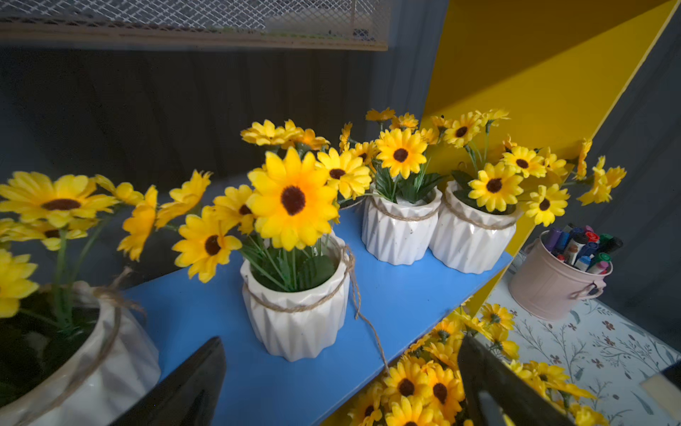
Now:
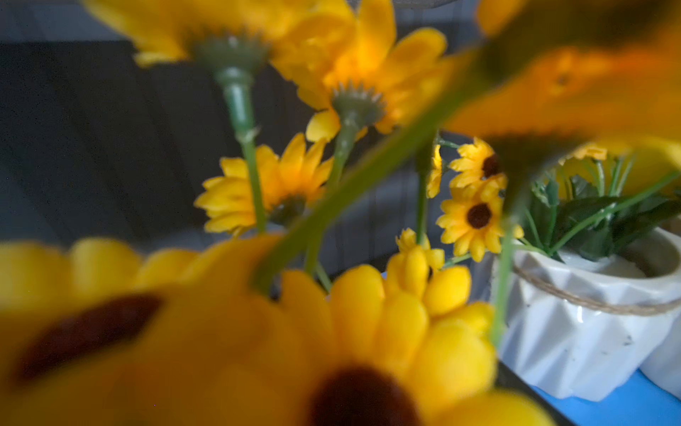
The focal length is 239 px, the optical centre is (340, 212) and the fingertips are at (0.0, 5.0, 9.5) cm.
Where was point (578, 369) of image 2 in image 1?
[398, 248]
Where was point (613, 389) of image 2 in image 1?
[419, 260]
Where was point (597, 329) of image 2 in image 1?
[401, 228]
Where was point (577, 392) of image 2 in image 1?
[402, 261]
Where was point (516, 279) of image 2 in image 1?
[376, 210]
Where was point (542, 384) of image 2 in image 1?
[388, 260]
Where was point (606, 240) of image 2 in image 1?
[415, 193]
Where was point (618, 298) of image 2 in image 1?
[406, 214]
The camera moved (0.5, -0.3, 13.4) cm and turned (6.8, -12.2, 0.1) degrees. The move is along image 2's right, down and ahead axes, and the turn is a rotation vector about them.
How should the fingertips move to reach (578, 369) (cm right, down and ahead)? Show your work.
Match in image 1: (398, 248)
Lens distortion: small
Without the rotation = (398, 248) rotated by (-6.8, 12.2, -0.1) degrees = (458, 282)
Shift in x = 458 - 578 = -120 px
Pixels from centre = 458 - 340 = 118 px
Depth = (focal length * move right - pixels from centre * move ahead) / shift = (239 * 0.5 - 118 * 13.4) / (-120) = (119.5 - 1581.2) / (-120) = -1461.7 / (-120) = 12.2 cm
Right of the camera: about 12.2 cm
Down from the camera: about 7.5 cm
Offset = (right, down, depth) - fingertips = (12.2, 7.5, 12.2) - (0.0, 5.0, 9.5) = (12.2, 2.5, 2.7) cm
If I closed now, would that point be between the fingertips? no
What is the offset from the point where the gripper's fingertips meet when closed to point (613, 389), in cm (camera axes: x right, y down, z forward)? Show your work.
Match in image 1: (419, 260)
Lens distortion: small
Without the rotation = (419, 260) rotated by (-6.8, 12.2, -0.1) degrees = (485, 297)
Shift in x = 485 - 613 = -128 px
Pixels from centre = 485 - 340 = 145 px
Depth = (focal length * move right - pixels from centre * move ahead) / shift = (239 * 0.5 - 145 * 13.4) / (-128) = (119.5 - 1943) / (-128) = -1823.5 / (-128) = 14.2 cm
Right of the camera: about 16.3 cm
Down from the camera: about 9.9 cm
Offset = (right, down, depth) - fingertips = (16.3, 9.9, 14.2) - (0.0, 5.0, 9.5) = (16.3, 4.9, 4.7) cm
If I closed now, would that point be between the fingertips? no
